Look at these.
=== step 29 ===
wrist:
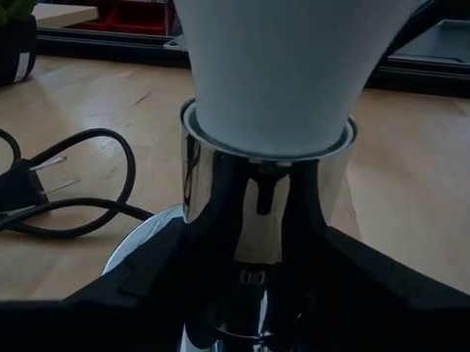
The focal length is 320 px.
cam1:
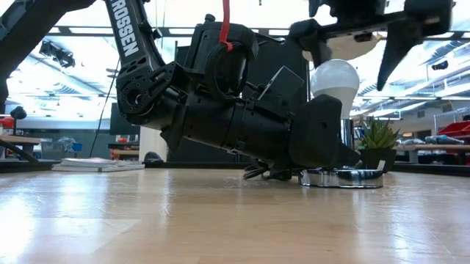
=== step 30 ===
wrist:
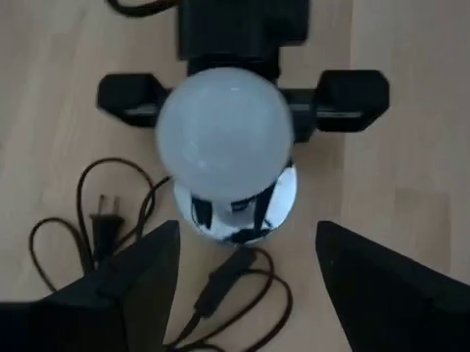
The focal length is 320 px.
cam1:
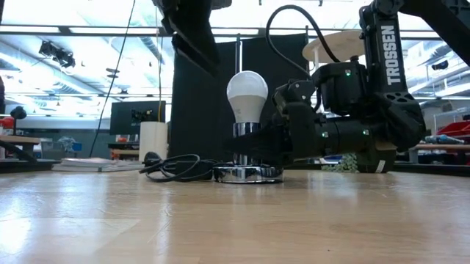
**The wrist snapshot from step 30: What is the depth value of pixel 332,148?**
28.4 cm.

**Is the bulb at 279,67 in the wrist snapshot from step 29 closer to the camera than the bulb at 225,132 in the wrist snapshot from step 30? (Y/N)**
Y.

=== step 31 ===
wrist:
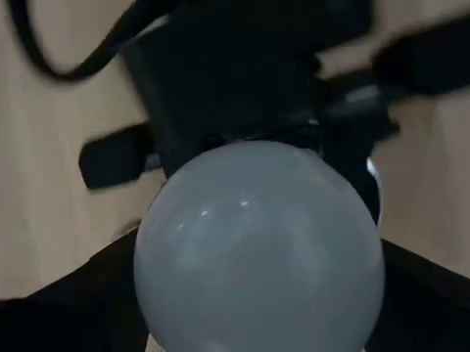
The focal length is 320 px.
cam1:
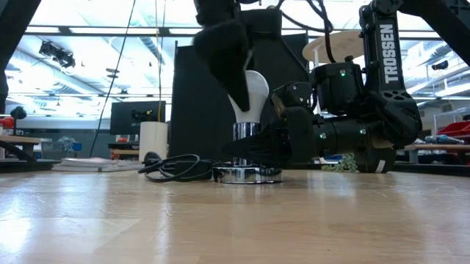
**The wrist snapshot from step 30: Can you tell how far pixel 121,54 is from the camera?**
30.9 cm.

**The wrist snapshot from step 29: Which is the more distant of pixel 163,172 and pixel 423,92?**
Pixel 423,92.

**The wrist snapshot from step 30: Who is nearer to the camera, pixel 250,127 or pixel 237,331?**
Pixel 250,127.

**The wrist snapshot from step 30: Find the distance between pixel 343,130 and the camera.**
21.8 cm.

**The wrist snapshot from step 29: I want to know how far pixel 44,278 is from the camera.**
12.6 cm.

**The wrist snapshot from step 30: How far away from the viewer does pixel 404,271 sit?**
7.0 cm.

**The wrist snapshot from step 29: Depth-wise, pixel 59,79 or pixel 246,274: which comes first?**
Pixel 246,274.

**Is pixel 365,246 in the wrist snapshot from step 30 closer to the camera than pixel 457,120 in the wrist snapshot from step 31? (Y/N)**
Y.

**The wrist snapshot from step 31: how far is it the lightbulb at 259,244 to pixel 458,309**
3.7 cm.

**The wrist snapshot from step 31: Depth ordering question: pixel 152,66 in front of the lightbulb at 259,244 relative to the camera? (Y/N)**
N.

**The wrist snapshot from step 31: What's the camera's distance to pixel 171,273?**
6.8 cm.

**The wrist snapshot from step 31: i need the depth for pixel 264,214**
6.7 cm.

